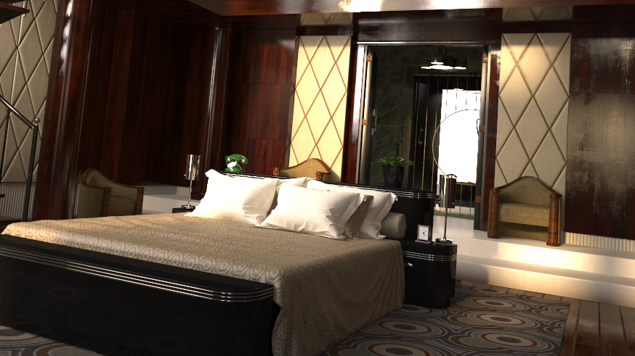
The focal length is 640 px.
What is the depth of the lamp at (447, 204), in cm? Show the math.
Edges: (447, 174), (444, 243)
True size: about 41.5 cm
Apparent size = sqrt((447 - 444)^2 + (243 - 174)^2) = 69 px
Depth = focal length * true size / apparent size = 640 * 41.5 / 69 = 384.9 cm
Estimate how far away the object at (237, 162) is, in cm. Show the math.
Edges: (225, 159), (247, 159)
True size: about 16.9 cm
Apparent size = 247 - 225 = 22 px
Depth = focal length * true size / apparent size = 640 * 16.9 / 22 = 491.6 cm
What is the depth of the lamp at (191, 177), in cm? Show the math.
Edges: (193, 154), (187, 210)
True size: about 41.1 cm
Apparent size = sqrt((193 - 187)^2 + (210 - 154)^2) = 56 px
Depth = focal length * true size / apparent size = 640 * 41.1 / 56 = 469.7 cm
